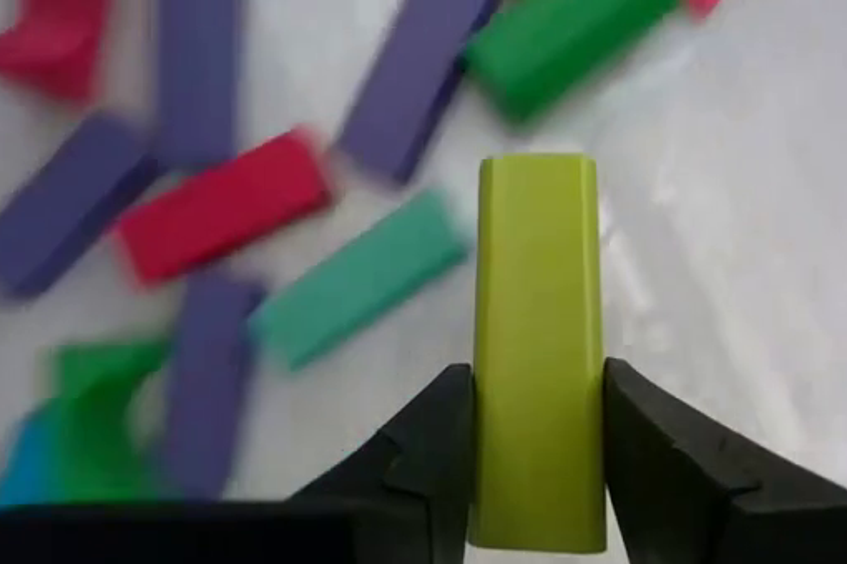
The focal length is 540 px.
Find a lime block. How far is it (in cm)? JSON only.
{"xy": [535, 332], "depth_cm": 9.8}
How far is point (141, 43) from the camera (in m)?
0.20
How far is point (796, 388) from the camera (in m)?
0.18
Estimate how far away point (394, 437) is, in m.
0.07
